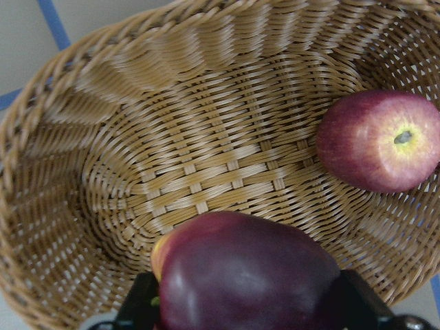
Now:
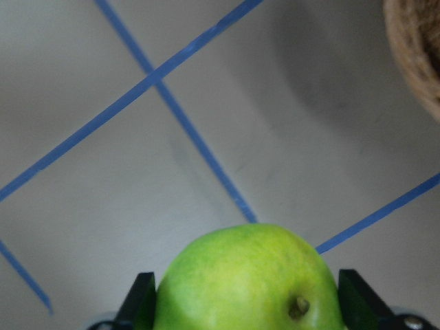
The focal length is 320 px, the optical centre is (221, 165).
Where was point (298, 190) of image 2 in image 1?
out of view
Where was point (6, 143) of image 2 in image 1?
out of view
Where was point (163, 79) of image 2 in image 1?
out of view
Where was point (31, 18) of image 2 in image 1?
out of view
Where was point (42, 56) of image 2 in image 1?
out of view
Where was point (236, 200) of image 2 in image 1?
out of view
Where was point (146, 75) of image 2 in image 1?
out of view
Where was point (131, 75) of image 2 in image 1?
out of view
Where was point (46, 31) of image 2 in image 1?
out of view
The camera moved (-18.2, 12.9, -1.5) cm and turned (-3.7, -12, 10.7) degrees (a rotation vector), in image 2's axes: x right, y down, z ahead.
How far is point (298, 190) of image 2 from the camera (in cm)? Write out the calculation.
Match in image 1: out of view, so can't triangulate
Depth ≈ 31.9 cm
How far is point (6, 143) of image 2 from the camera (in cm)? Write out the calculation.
Match in image 1: out of view, so can't triangulate
Depth ≈ 31.7 cm
